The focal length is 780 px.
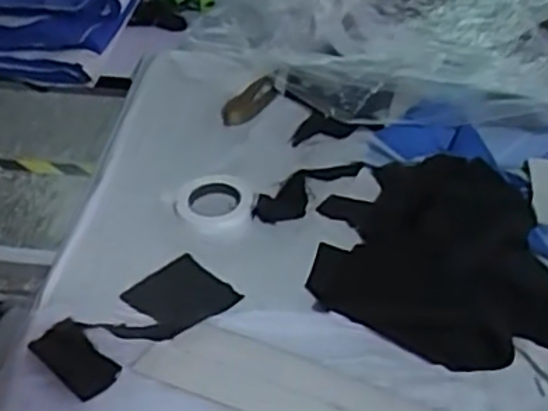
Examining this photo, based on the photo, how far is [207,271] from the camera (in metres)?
0.546

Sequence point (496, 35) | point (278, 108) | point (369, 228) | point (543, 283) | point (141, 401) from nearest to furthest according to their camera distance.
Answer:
point (141, 401) → point (543, 283) → point (369, 228) → point (278, 108) → point (496, 35)

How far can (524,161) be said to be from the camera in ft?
2.029

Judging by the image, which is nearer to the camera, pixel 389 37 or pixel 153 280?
pixel 153 280

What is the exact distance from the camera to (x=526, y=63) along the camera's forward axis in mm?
776

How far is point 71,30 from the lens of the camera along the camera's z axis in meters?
0.877

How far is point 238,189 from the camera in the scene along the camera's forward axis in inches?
23.77

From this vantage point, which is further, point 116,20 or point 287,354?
point 116,20

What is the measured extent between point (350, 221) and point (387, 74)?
174mm

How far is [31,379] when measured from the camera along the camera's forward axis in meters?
0.470

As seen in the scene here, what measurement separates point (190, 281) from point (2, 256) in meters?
1.114

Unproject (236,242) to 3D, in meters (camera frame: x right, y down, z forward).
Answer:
(-0.027, 0.027, 0.569)

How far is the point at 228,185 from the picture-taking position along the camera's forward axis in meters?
0.605

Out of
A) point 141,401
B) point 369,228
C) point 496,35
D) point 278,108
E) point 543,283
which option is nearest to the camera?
point 141,401

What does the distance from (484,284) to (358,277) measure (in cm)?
8.4

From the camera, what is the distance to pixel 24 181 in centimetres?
201.1

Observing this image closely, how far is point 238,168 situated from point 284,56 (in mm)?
176

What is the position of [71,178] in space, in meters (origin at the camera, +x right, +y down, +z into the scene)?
(-0.527, -0.071, 2.034)

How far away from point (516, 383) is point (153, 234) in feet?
0.886

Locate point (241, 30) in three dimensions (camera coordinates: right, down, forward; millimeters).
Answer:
(-35, -184, 818)

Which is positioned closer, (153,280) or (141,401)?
(141,401)

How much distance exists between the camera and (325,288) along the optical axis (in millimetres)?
532

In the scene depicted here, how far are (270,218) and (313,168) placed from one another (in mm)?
82
